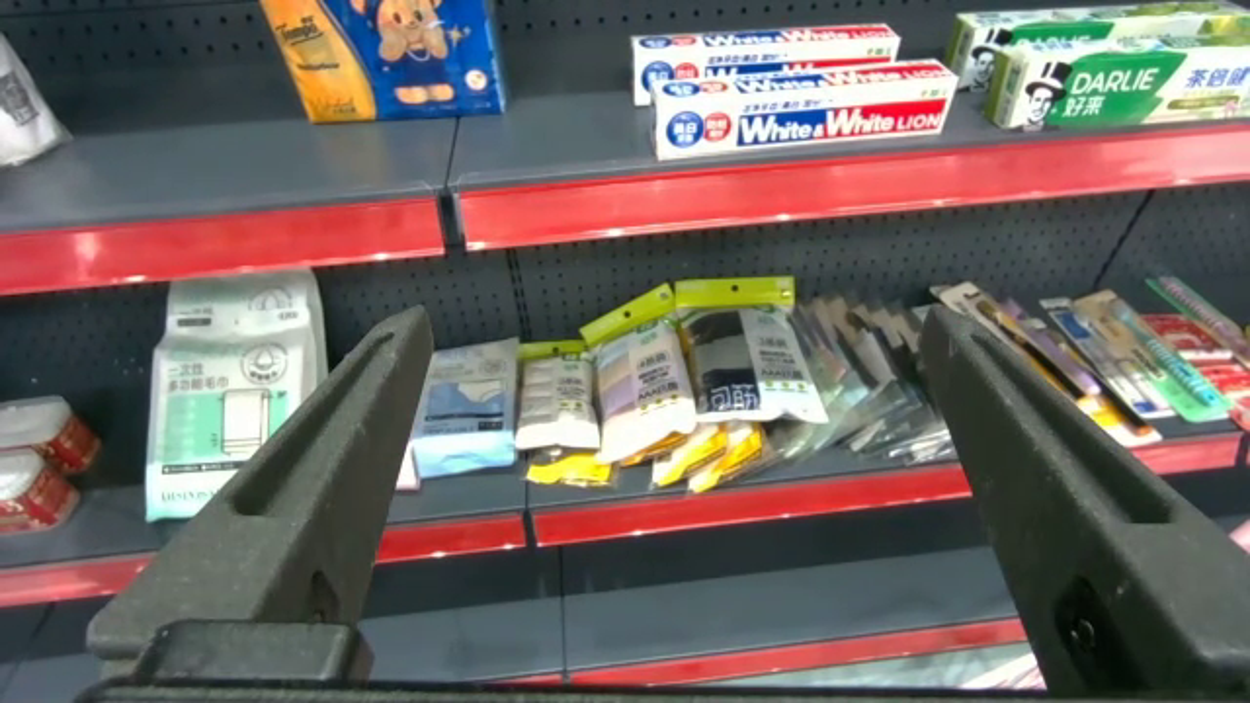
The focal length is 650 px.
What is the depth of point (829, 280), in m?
0.89
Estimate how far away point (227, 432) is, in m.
0.73
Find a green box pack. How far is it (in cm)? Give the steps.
Pixel: (1174, 79)
Opposite edges: (1115, 40), (1119, 124)
Span in the image = √((1119 − 1115)² + (124 − 40)²) = 84 px
True span ≈ 5.7 cm
Depth = focal length × true span ÷ span in the image = 650 × 5.7 ÷ 84 = 44.1 cm
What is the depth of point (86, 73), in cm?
61.2
